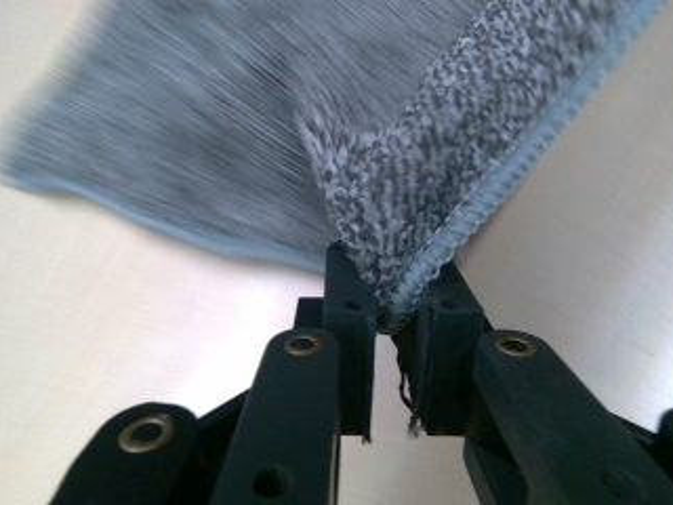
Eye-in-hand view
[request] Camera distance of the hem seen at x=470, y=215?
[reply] Approximately 0.095 m.
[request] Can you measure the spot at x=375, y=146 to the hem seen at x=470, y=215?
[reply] approx 0.028 m
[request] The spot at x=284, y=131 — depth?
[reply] 0.166 m or so.
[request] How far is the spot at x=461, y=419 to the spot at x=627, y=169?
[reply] Looks like 0.100 m.
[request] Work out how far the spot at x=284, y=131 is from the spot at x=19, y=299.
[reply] roughly 0.146 m
